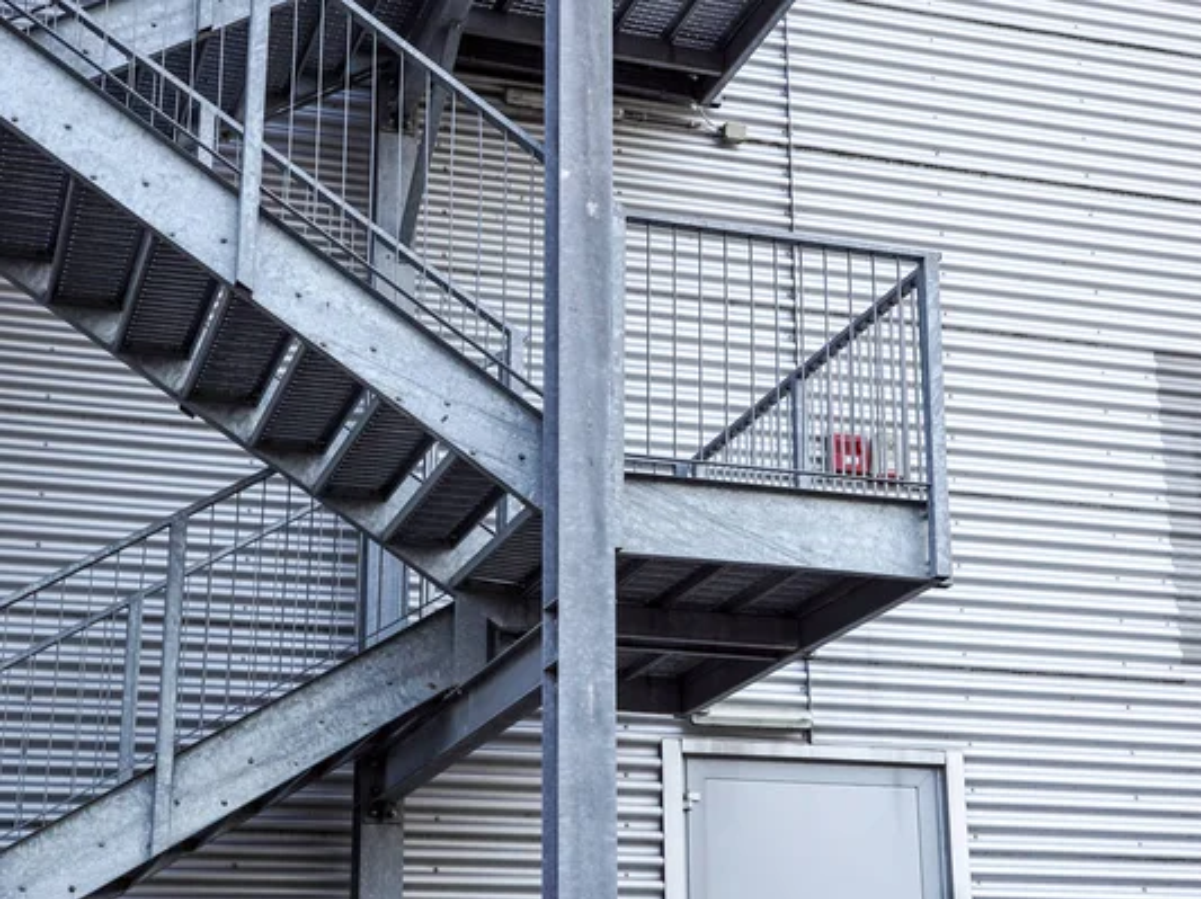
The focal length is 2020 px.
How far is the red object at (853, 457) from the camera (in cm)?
1127.3
